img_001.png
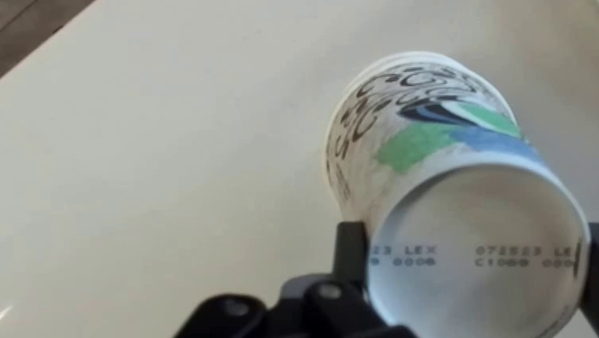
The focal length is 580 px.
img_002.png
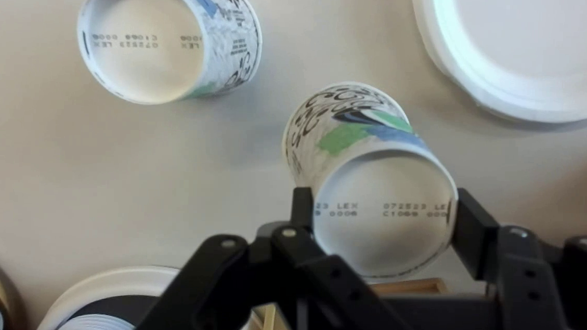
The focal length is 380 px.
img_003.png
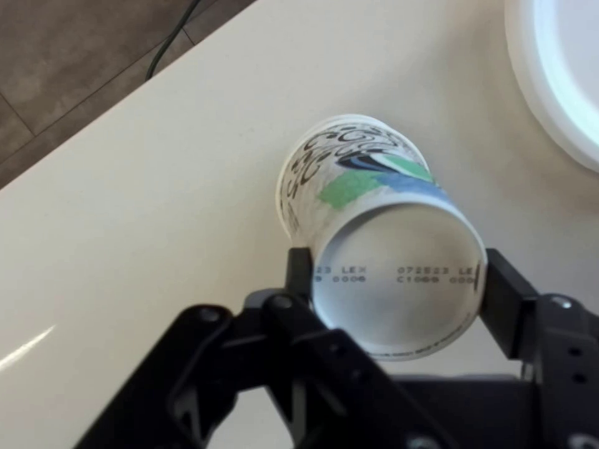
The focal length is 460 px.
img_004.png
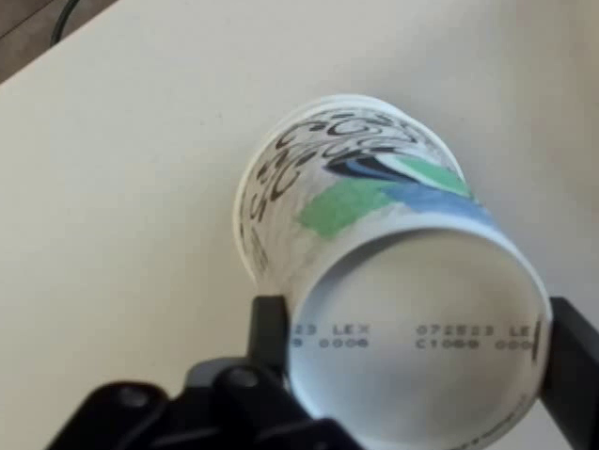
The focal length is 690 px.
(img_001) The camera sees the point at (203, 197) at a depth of 333 millimeters.
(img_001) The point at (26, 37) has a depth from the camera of 1238 millimeters.
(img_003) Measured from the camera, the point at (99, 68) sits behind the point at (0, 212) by 855 millimeters.
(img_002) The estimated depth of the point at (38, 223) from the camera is 351 millimeters.
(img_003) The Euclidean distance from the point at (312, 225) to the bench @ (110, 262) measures 199 millimeters.
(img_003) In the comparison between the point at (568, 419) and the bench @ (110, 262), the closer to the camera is the point at (568, 419).
